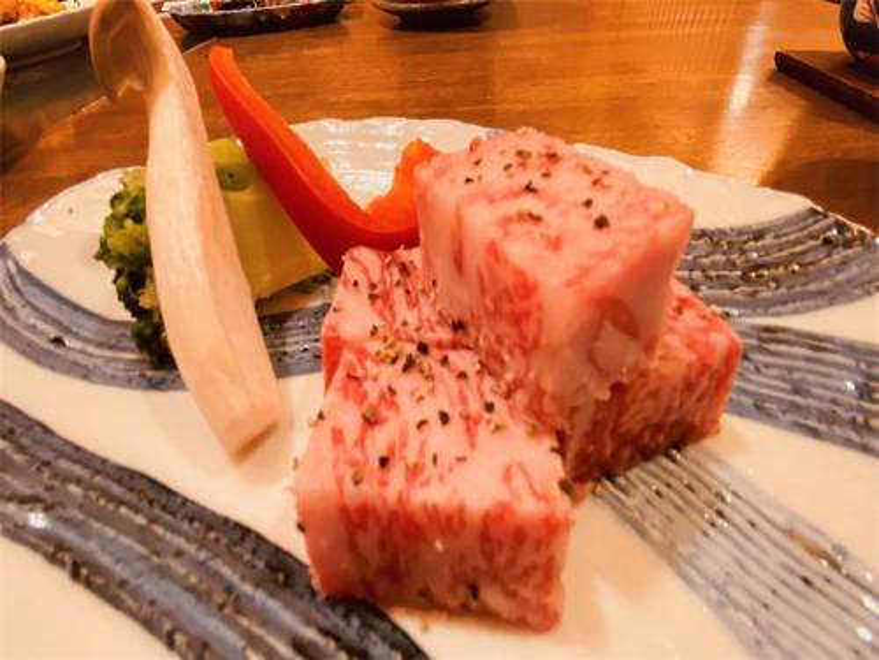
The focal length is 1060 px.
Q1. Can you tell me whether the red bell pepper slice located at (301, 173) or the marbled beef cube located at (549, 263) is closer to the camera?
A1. marbled beef cube

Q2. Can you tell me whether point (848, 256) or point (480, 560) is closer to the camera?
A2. point (480, 560)

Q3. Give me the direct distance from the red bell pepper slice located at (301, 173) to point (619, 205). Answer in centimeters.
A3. 8.0

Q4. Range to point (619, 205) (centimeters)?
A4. 16.2

